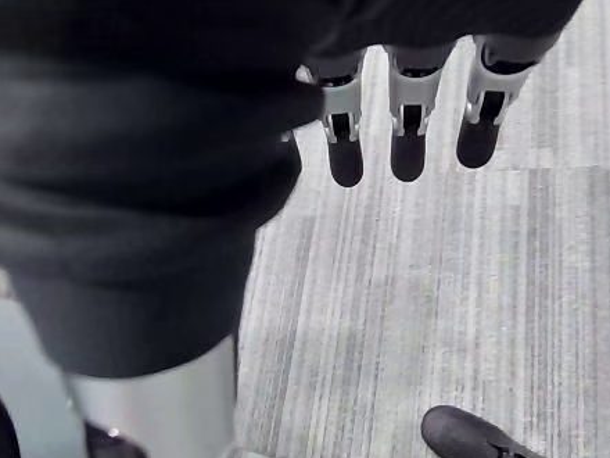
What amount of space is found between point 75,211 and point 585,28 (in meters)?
0.752

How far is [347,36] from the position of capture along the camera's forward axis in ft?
0.225

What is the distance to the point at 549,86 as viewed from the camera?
1.971ft

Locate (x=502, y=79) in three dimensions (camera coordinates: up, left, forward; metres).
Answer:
(0.042, -0.055, 0.120)

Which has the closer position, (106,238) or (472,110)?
(106,238)

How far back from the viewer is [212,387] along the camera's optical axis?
3.09 inches

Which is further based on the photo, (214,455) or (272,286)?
(272,286)

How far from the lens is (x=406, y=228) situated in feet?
2.018

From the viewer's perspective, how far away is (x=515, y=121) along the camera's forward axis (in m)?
0.605

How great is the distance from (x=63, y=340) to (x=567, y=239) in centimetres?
59.4

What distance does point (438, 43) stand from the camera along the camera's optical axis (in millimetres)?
75

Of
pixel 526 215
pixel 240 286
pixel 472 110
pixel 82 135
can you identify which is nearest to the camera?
pixel 82 135

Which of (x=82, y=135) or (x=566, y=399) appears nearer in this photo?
(x=82, y=135)

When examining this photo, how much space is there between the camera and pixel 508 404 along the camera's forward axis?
0.502 metres

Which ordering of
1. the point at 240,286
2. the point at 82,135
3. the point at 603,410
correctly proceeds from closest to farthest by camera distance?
the point at 82,135 < the point at 240,286 < the point at 603,410

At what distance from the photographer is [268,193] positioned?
0.217ft

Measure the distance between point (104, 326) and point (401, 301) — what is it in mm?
554

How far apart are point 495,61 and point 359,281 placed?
528 millimetres

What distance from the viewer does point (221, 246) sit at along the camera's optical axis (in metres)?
0.063

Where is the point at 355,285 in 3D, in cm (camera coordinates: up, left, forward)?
(-8.1, -7.3, 62.0)

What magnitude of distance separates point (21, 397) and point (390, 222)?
1.736 feet

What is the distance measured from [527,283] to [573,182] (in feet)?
0.483

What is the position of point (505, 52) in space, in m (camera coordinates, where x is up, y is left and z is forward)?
(0.038, -0.043, 0.093)
